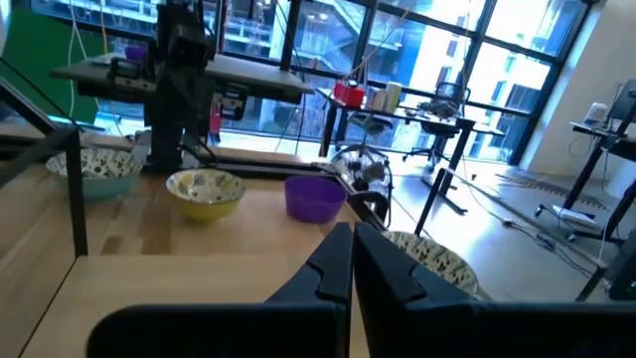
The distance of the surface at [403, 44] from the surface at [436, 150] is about 120 centimeters.
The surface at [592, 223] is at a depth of 285 centimeters.
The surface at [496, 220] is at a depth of 284 centimeters.
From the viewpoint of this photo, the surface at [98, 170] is 53 centimeters away.
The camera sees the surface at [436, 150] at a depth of 359 centimeters.
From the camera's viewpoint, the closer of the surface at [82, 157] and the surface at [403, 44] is the surface at [82, 157].
